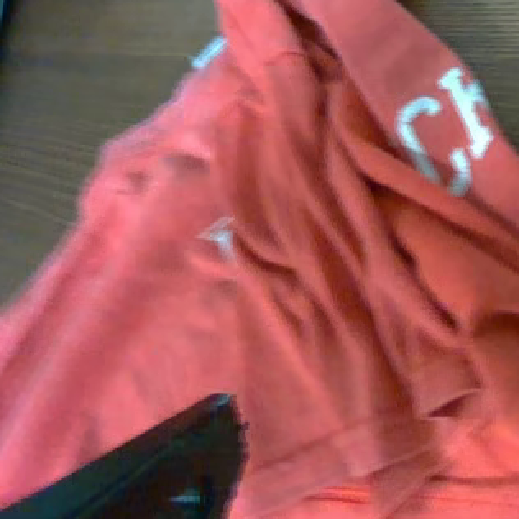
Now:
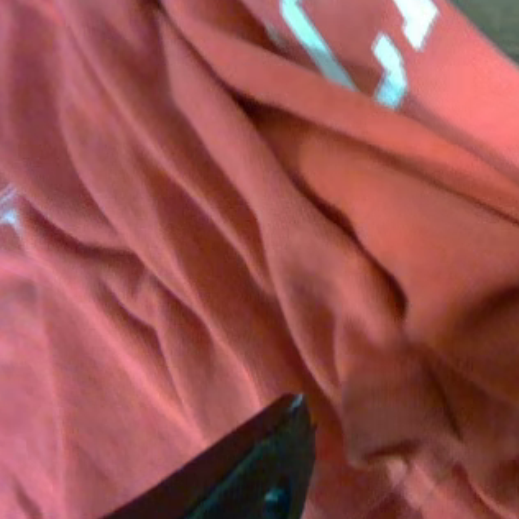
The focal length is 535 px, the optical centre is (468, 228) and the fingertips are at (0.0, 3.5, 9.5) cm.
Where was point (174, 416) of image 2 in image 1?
[307, 379]
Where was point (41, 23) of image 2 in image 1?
[258, 122]
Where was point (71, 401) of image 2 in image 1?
[245, 361]
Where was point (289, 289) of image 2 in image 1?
[383, 304]
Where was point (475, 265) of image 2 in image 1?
[494, 302]
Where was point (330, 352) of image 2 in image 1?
[406, 348]
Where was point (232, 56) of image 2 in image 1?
[366, 153]
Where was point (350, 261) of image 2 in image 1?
[422, 291]
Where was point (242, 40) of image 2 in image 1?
[373, 144]
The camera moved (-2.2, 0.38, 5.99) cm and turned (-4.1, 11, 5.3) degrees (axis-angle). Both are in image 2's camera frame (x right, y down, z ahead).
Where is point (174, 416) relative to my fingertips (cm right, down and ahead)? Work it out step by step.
Same point in image 1: (307, 379)
Lens distortion: small
Corrected for the turn = (307, 379) rotated by (4.1, -11, -5.3) degrees = (205, 368)
Disparity in y = 368 − 416 = -48 px
Pixels from centre = 368 − 228 = 140 px
Depth = (focal length × move down − pixels from centre × move ahead) / disparity = (535 × 0.38 − 140 × 5.99) / (-48) = (203.3 − 838.6) / (-48) = -635.3 / (-48) = 13.2 cm
Right of the camera = (x − centre x) × depth / focal length = (174 − 468) × 13.2 / 535 = -7.3 cm
Down from the camera = (y − centre y) × depth / focal length = (416 − 228) × 13.2 / 535 = 4.6 cm
From the fingertips = (right, down, depth) − fingertips = (-7.3, 4.6, 13.2) − (0.0, 3.5, 9.5) = (-7.3, 1.1, 3.7) cm
Between the fingers? no
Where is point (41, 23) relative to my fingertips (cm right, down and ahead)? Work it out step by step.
Same point in image 1: (258, 122)
Lens distortion: small
Corrected for the turn = (258, 122) rotated by (4.1, -11, -5.3) degrees = (111, 96)
Disparity in y = 96 − 23 = 73 px
Pixels from centre = 96 − 228 = -132 px
Depth = (focal length × move down − pixels from centre × move ahead) / disparity = (535 × 0.38 − (-132) × 5.99) / 73 = (203.3 − (-790.68)) / 73 = 993.98 / 73 = 13.6 cm
Right of the camera ≈ -11.0 cm
Down from the camera ≈ -5.3 cm
From the fingertips = (right, down, depth) − fingertips = (-11.0, -5.3, 13.6) − (0.0, 3.5, 9.5) = (-11.0, -8.8, 4.1) cm
Between the fingers? no
